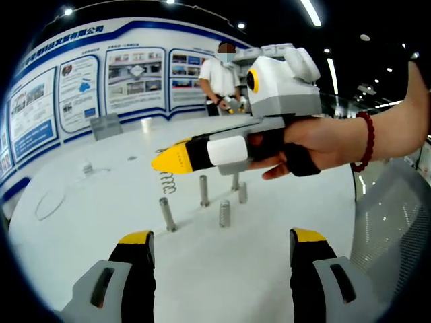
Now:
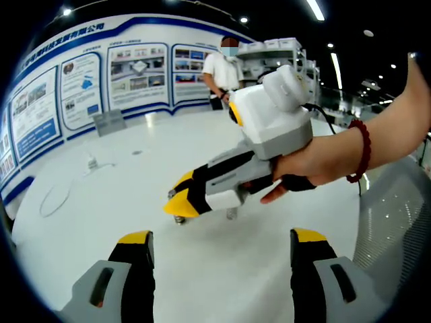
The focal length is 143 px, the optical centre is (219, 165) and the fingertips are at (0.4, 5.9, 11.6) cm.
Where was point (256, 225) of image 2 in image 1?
[253, 230]
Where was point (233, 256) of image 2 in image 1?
[231, 261]
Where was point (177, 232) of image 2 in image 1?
[174, 237]
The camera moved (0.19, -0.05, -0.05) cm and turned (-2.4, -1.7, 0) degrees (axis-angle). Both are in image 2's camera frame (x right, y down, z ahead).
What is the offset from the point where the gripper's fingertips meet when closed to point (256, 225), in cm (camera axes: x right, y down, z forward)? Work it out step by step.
In image 1: (253, 230)
Lens distortion: small
Corrected for the turn = (253, 230) rotated by (2.4, 1.7, 0) degrees = (257, 223)
Shift in y = 223 - 225 = -2 px, too small to triangulate
Depth: about 19.0 cm
Right of the camera: about 5.4 cm
Down from the camera: about 8.8 cm
Offset = (right, down, depth) - fingertips = (5.4, 8.8, 19.0) - (0.4, 5.9, 11.6) = (5.0, 2.9, 7.4) cm
Would closing now pinch that exact spot? no
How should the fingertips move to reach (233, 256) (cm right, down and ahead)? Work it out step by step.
In image 1: (231, 261)
Lens distortion: too large to triangulate
Depth: about 14.9 cm
Right of the camera: about 1.7 cm
Down from the camera: about 11.1 cm
Offset = (right, down, depth) - fingertips = (1.7, 11.1, 14.9) - (0.4, 5.9, 11.6) = (1.3, 5.2, 3.3) cm
Would closing now pinch that exact spot? no
